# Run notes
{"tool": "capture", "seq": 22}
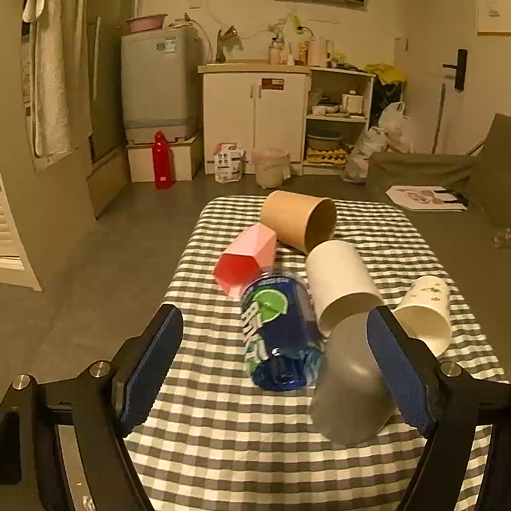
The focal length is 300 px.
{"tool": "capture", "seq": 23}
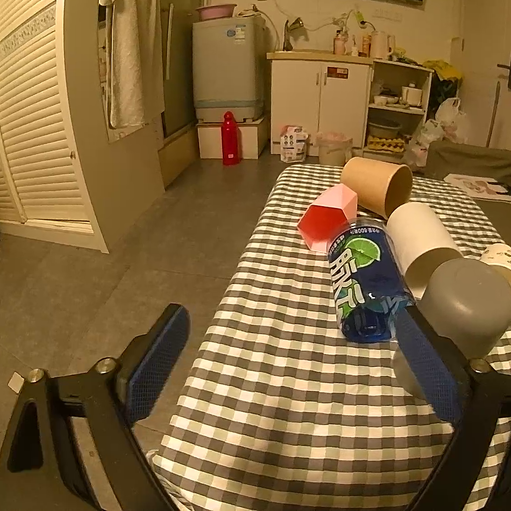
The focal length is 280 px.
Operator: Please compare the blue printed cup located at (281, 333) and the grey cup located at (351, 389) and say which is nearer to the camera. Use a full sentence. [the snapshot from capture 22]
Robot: Between the blue printed cup located at (281, 333) and the grey cup located at (351, 389), the one that comes first in depth is the grey cup.
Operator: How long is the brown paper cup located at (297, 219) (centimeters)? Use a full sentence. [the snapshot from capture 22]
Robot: At full length, the brown paper cup located at (297, 219) measures close to 11.7 cm.
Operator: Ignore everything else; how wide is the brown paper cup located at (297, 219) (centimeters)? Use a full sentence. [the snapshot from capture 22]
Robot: The real width of the brown paper cup located at (297, 219) is roughly 7.7 cm.
